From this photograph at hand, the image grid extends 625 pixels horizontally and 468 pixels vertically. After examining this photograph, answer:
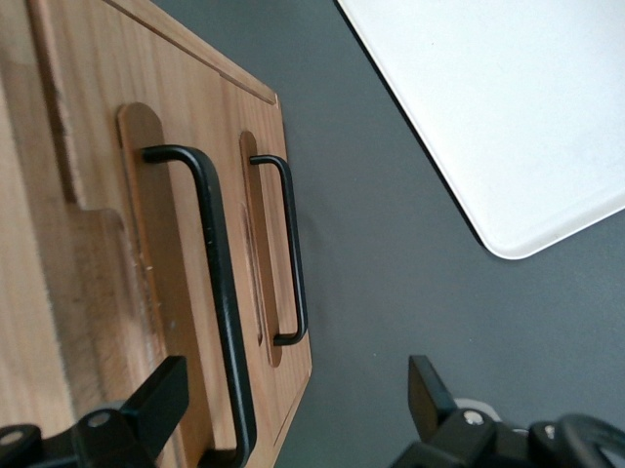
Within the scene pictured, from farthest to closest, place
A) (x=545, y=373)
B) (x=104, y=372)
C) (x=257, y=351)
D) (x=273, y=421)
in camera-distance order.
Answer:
(x=545, y=373), (x=273, y=421), (x=257, y=351), (x=104, y=372)

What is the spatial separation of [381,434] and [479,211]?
12.14 inches

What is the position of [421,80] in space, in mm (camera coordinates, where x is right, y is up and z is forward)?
(112, 165, 401)

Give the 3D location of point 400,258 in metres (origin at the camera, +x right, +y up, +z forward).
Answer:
(0.098, -0.029, 0.441)

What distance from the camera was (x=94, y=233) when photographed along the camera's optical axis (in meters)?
0.150

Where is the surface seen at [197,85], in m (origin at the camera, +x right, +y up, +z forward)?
(-0.077, 0.097, 0.243)

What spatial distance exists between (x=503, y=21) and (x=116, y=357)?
442 millimetres

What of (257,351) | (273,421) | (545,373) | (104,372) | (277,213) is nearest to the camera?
(104,372)

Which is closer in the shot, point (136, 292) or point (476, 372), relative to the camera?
point (136, 292)

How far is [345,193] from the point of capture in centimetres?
44.1

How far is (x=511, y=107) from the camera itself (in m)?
0.389

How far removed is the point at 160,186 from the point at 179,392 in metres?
0.102

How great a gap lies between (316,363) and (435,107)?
339 millimetres

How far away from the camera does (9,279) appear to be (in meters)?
0.131

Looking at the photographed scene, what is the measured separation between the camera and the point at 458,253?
0.427m

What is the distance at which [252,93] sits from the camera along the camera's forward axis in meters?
0.354

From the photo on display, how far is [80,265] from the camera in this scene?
0.143m

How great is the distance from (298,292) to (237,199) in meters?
0.103

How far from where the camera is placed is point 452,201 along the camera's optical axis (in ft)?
1.373

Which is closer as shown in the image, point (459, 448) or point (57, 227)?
point (459, 448)

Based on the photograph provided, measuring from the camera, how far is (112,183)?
16.0 centimetres

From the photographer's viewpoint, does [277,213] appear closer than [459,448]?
No

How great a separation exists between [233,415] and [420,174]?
323 mm
